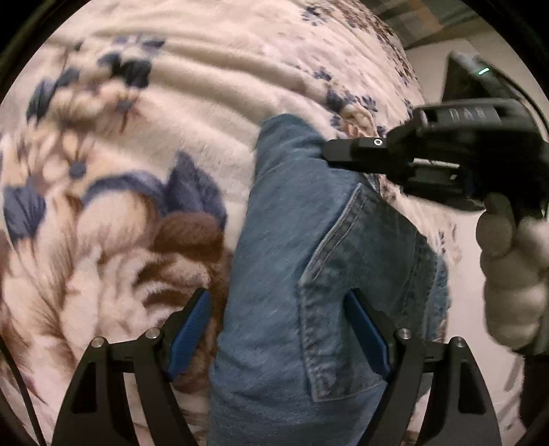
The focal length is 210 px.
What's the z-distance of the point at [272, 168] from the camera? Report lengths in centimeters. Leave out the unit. 12.9
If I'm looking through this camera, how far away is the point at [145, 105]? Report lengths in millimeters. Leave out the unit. 99
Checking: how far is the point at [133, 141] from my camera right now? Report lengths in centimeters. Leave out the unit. 9.6
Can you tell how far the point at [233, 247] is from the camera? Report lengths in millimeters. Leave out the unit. 128
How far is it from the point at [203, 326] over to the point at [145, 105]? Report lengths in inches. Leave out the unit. 5.5
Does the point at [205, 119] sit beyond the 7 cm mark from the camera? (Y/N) Y.
